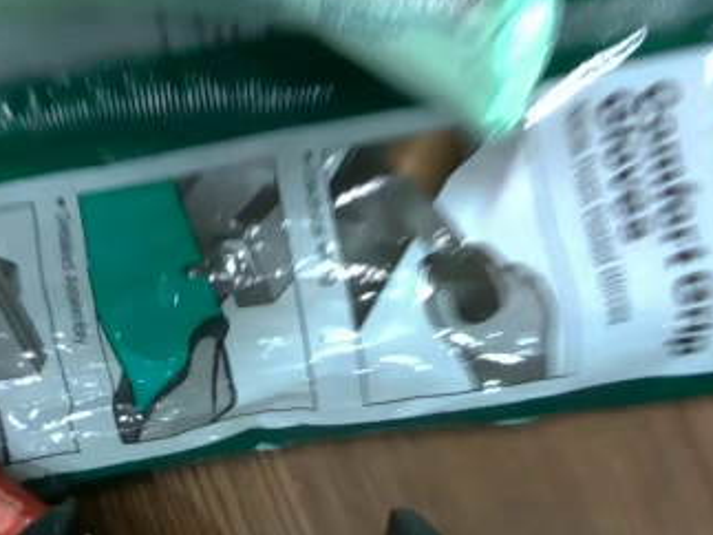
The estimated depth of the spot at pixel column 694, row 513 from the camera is 16 centimetres.
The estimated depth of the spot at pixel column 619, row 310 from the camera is 14 centimetres.
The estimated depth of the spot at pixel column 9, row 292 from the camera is 13 centimetres.
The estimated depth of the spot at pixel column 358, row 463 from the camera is 15 centimetres.
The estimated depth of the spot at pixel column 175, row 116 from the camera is 14 centimetres.
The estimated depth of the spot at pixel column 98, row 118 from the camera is 13 centimetres.
